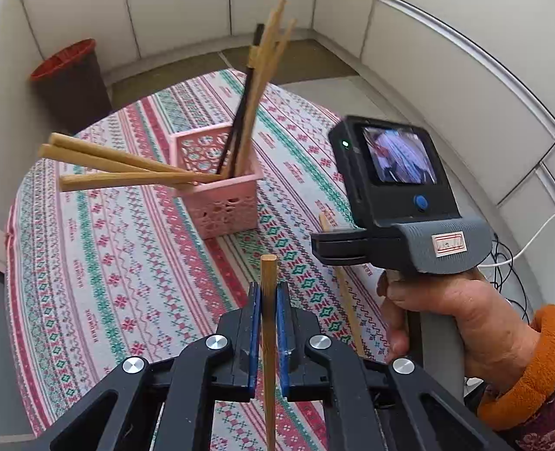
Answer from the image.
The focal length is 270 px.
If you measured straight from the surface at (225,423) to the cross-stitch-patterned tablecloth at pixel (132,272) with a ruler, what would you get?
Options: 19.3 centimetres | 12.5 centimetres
19.3 centimetres
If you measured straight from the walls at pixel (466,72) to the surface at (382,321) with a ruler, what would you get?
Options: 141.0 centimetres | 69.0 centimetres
69.0 centimetres
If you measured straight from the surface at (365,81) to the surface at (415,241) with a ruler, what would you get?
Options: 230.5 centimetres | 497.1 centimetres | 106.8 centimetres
106.8 centimetres
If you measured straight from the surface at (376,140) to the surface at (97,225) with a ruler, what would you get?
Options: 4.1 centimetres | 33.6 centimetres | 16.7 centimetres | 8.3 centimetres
33.6 centimetres
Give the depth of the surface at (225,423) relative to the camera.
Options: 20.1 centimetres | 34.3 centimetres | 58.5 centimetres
20.1 centimetres
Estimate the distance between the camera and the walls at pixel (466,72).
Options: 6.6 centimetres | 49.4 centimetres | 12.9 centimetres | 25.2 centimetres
49.4 centimetres
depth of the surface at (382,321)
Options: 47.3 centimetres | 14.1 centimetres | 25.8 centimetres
25.8 centimetres
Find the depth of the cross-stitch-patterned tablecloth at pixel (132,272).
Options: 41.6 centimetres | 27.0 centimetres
27.0 centimetres
